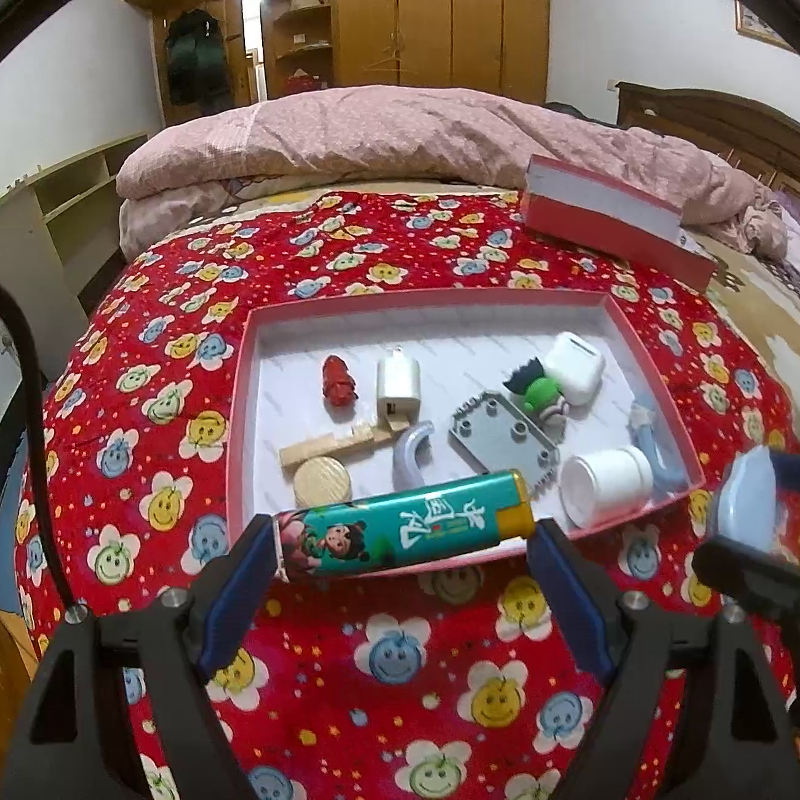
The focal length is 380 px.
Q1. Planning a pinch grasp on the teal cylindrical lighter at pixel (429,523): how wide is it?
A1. 0.022 metres, roughly.

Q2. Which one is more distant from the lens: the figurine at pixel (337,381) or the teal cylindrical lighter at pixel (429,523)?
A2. Looks like the figurine.

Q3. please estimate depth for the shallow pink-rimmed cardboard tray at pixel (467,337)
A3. The depth is 0.267 metres.

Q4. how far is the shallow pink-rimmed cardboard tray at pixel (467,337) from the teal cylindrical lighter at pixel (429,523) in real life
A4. That's roughly 0.188 metres.

